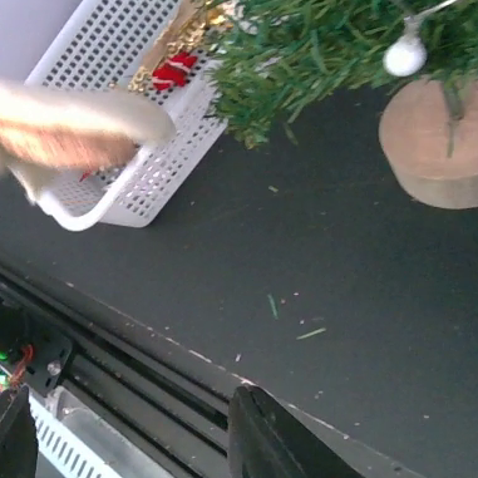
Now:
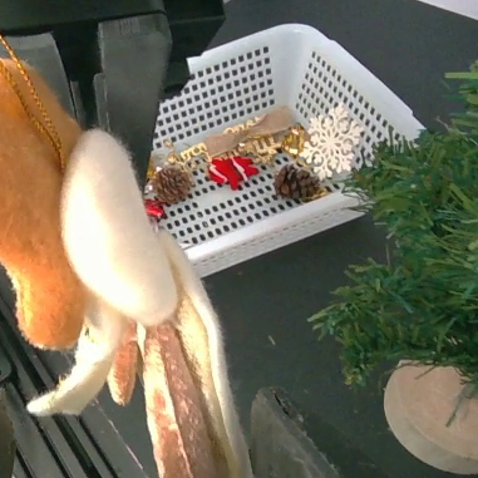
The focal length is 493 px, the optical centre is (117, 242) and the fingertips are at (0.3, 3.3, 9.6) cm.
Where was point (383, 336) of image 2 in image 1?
[263, 89]
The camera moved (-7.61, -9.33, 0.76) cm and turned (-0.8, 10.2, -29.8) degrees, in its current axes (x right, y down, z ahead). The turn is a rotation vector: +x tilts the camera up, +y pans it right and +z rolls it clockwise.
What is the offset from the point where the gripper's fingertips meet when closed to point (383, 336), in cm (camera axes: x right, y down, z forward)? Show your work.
In image 1: (263, 89)
Lens distortion: small
With the camera's turn undone = (263, 89) rotated by (0.8, -10.2, 29.8) degrees = (230, 156)
Shift in y = 156 - 336 = -180 px
Pixels from centre = 156 - 242 = -86 px
Depth = (focal length * move down - pixels from centre * move ahead) / shift = (493 * (-9.33) - (-86) * 0.76) / (-180) = (-4599.69 - (-65.36)) / (-180) = -4534.33 / (-180) = 25.2 cm
Right of the camera = (x - centre x) * depth / focal length = (383 - 117) * 25.2 / 493 = 13.6 cm
Down from the camera = (y - centre y) * depth / focal length = (336 - 242) * 25.2 / 493 = 4.8 cm
Offset = (right, down, depth) - fingertips = (13.6, 4.8, 25.2) - (0.3, 3.3, 9.6) = (13.3, 1.5, 15.6) cm
Between the fingers? no
